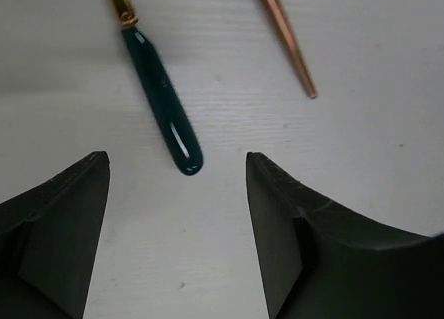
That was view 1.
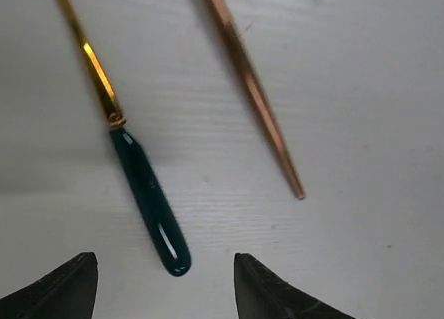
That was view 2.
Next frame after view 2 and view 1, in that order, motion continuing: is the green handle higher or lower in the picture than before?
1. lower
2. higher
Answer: 2.
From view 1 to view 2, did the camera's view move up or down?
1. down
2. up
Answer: 2.
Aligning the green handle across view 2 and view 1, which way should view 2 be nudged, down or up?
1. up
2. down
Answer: 1.
